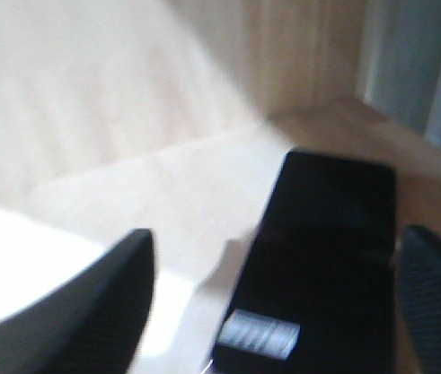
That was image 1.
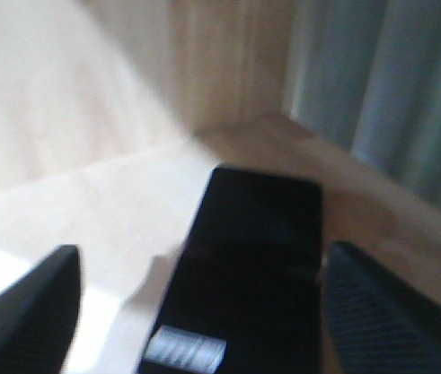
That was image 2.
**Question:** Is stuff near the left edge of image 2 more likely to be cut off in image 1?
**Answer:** No.

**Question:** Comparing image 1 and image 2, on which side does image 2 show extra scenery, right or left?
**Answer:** Right.

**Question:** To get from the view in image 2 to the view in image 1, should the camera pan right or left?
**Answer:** Left.

